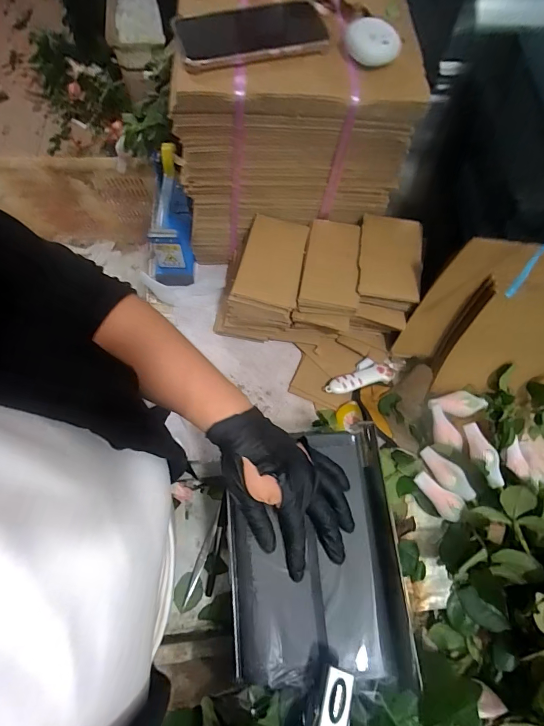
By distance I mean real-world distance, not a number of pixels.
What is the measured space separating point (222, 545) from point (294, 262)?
39.9 cm

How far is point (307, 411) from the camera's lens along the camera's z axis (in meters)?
0.579

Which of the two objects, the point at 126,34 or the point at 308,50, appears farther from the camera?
the point at 126,34

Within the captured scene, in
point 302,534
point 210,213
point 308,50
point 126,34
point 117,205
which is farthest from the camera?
point 126,34

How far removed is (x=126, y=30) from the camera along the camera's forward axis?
197.0 cm

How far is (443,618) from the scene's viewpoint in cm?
47.1

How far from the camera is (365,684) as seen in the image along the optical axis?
1.056 feet

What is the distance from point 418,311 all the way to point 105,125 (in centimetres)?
230.7

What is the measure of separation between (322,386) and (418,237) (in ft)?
0.848

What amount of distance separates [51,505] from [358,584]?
0.295 metres

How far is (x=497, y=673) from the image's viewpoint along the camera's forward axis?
44.9 cm

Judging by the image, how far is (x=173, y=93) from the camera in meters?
0.397

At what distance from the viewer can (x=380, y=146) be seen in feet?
1.544

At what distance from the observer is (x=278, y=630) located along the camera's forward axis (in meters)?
0.331

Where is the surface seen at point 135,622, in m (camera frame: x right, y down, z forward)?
(-0.073, 0.138, 0.201)

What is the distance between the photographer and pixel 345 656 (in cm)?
32.6

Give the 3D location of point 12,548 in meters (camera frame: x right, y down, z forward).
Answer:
(-0.111, 0.079, 0.160)

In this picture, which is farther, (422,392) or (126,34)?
(126,34)

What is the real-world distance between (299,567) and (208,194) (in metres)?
0.472

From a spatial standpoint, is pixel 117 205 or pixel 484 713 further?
pixel 117 205

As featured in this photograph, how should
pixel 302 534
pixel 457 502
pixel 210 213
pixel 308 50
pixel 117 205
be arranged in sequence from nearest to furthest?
pixel 302 534, pixel 308 50, pixel 457 502, pixel 210 213, pixel 117 205

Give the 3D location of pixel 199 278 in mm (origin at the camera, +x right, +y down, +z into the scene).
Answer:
(-126, -147, 658)

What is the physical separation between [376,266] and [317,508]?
33.6cm
